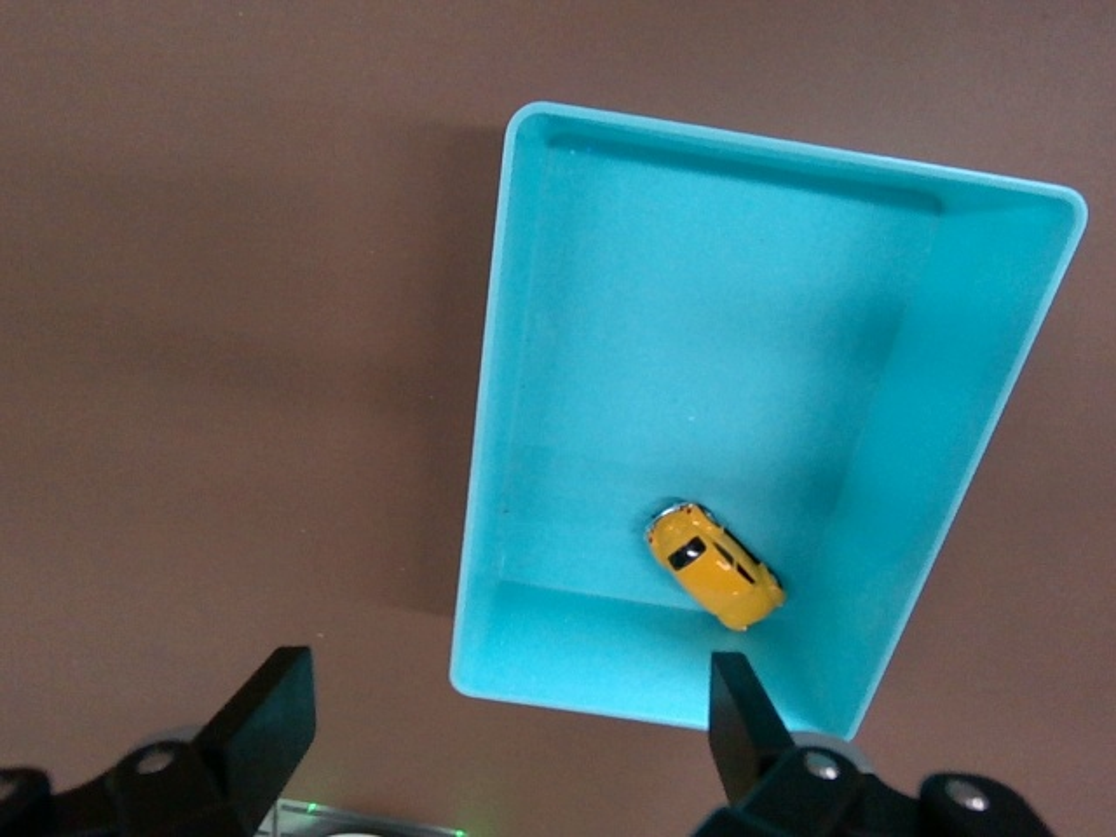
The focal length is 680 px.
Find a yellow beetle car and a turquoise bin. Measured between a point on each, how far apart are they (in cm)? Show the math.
Yellow beetle car: at (691, 544), depth ≈ 42.3 cm
Turquoise bin: at (776, 332), depth ≈ 40.1 cm
Gap across the image ≈ 13.9 cm
Depth gap = 42.3 - 40.1 = 2.2 cm
Total distance = √(gap across the image² + depth gap²) = √(13.9² + 2.2²) = 14.1 cm
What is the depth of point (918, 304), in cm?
37.9
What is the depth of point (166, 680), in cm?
53.2
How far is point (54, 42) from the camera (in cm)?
35.8
